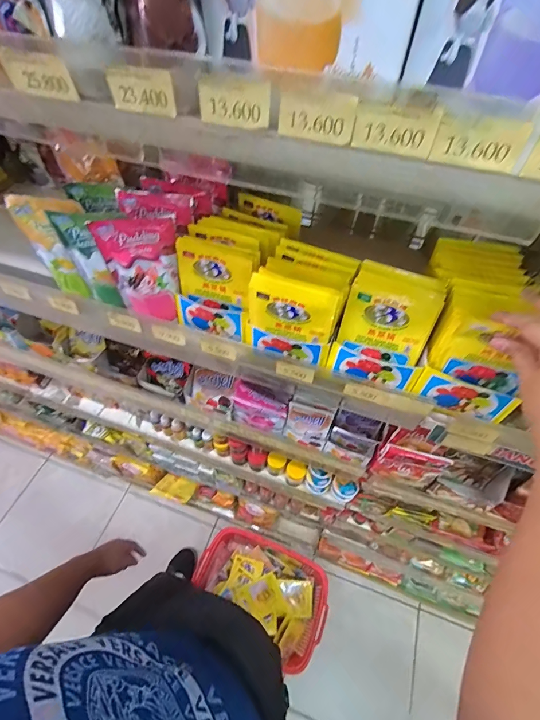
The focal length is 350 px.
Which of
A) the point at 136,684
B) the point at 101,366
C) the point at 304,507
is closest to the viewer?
the point at 136,684

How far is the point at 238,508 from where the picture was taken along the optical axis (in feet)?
4.384

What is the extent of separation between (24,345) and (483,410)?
2.938ft

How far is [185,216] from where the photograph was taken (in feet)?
1.488

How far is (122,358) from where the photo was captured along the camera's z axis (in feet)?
2.464

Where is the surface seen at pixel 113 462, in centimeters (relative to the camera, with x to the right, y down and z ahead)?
(-58.6, 38.2, 132.5)

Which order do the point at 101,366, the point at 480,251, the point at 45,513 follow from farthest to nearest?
the point at 45,513 → the point at 101,366 → the point at 480,251

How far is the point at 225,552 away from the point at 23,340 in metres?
0.958

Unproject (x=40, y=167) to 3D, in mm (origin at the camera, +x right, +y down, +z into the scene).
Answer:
(-492, -412, 759)

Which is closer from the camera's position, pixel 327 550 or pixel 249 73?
pixel 249 73

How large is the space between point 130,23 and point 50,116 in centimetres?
10.9

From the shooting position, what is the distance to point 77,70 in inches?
10.33

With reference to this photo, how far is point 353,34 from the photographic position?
0.209m

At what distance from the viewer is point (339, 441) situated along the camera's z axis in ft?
2.167

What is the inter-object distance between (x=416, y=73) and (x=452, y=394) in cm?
32.1

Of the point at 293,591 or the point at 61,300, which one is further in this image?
the point at 293,591

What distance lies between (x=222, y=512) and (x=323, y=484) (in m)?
0.720

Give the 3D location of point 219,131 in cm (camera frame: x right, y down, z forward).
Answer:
(-3.7, -16.9, 26.2)

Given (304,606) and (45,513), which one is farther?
(45,513)

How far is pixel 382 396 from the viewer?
45.8cm

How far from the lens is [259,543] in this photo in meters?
1.292

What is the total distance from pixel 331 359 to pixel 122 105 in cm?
32.3

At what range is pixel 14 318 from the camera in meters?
0.811
